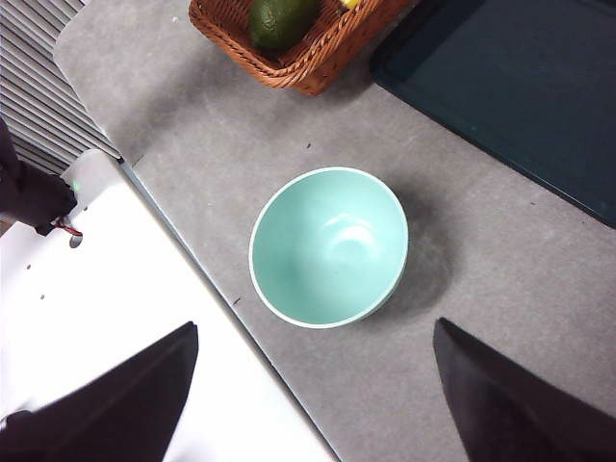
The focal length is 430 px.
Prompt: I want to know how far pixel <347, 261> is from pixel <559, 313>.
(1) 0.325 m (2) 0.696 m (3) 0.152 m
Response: 3

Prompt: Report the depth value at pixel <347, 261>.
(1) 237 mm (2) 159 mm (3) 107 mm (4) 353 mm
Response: 4

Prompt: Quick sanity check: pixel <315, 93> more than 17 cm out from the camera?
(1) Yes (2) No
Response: 1

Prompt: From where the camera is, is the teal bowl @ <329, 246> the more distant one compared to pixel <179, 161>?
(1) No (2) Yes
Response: 1

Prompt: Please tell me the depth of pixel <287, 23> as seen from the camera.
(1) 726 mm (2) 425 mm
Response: 2

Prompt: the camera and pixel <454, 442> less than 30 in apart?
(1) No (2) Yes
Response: 2

